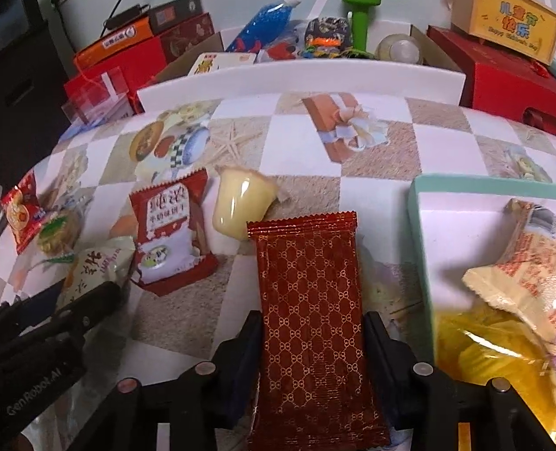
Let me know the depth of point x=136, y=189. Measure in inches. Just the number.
8.9
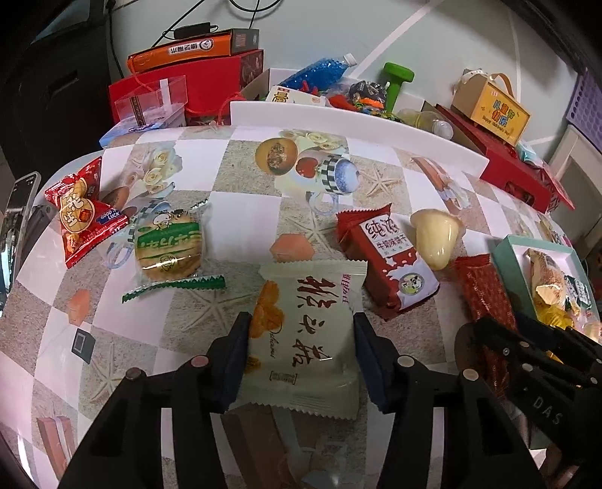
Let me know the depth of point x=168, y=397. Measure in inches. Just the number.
2.4
